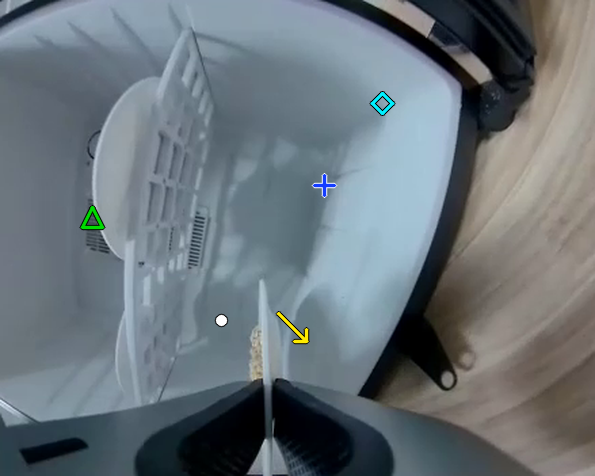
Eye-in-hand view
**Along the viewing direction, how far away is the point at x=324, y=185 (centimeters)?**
28.8 centimetres

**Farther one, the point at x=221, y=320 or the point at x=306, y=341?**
The point at x=221, y=320

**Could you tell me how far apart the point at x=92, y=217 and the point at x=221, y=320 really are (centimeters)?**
27.0 centimetres

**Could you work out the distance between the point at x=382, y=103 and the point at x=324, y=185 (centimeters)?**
14.2 centimetres

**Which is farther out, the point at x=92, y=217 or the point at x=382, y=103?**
The point at x=92, y=217

